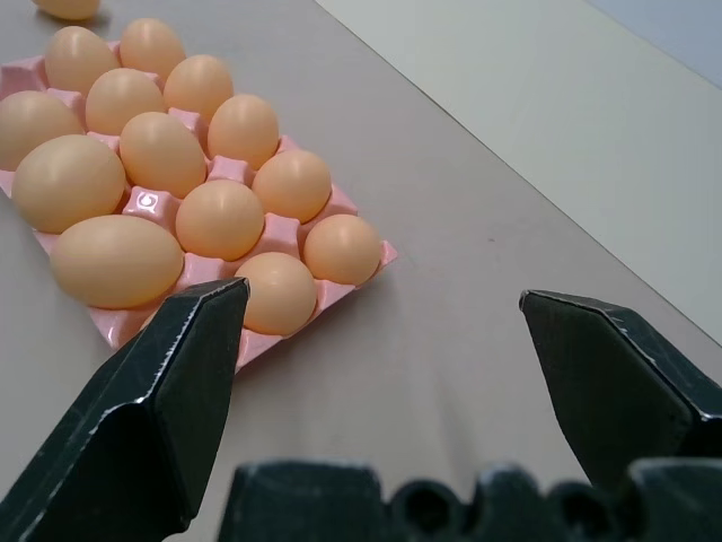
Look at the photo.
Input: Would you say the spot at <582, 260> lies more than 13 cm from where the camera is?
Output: yep
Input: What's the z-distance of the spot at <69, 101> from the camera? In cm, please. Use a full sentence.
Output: The camera is separated from the spot at <69, 101> by 23.8 cm.
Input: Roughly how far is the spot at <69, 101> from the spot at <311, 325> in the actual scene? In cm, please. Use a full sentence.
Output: Taking depth into account, the spot at <69, 101> and the spot at <311, 325> are 17.9 cm apart.
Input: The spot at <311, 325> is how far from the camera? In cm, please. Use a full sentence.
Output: The estimated depth of the spot at <311, 325> from the camera is 22.4 cm.
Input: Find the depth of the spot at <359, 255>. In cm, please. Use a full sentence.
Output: From the viewpoint of this photo, the spot at <359, 255> is 20.8 cm away.
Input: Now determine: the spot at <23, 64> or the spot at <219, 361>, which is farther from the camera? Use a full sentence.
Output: Looking at the spot at <23, 64> and the spot at <219, 361>, the one further back is the spot at <23, 64>.
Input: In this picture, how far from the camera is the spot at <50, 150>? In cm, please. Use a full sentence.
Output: The spot at <50, 150> is at a depth of 18.9 cm.
